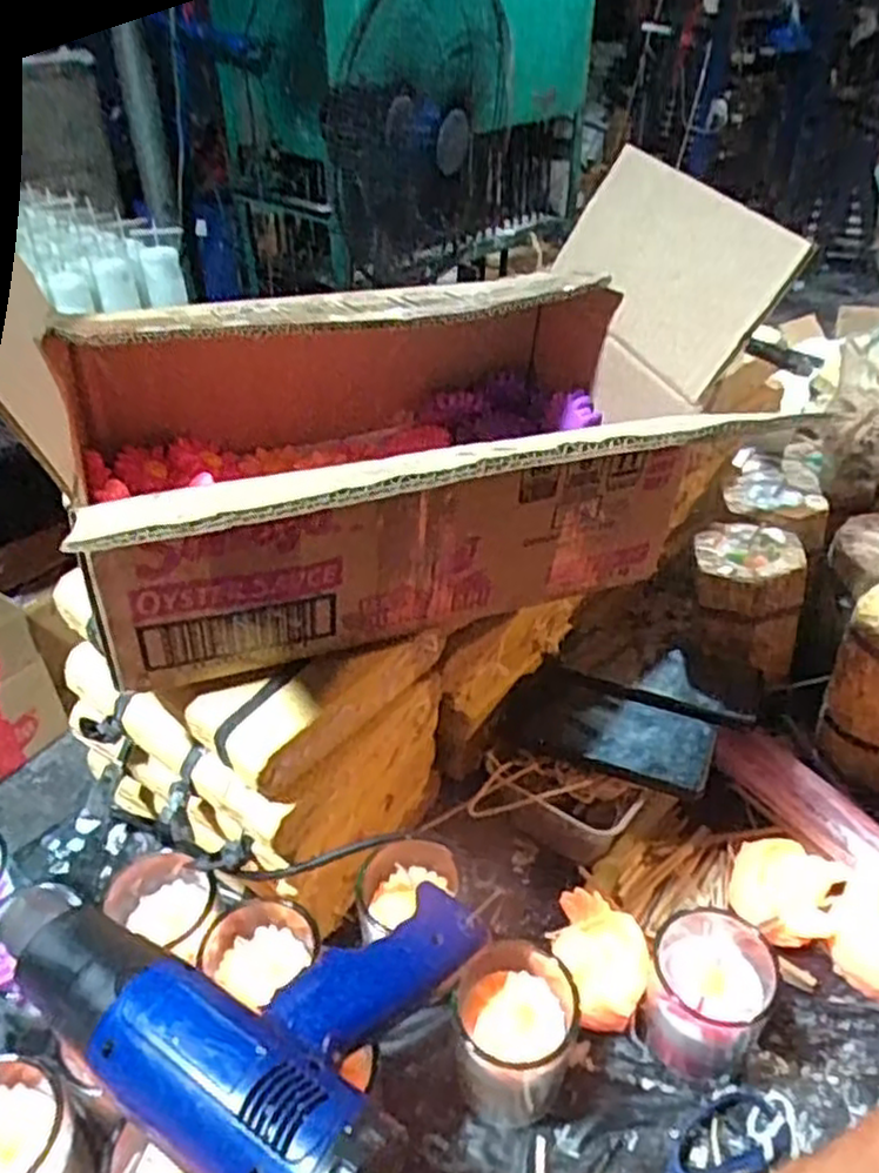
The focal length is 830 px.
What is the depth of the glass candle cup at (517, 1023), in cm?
50.2
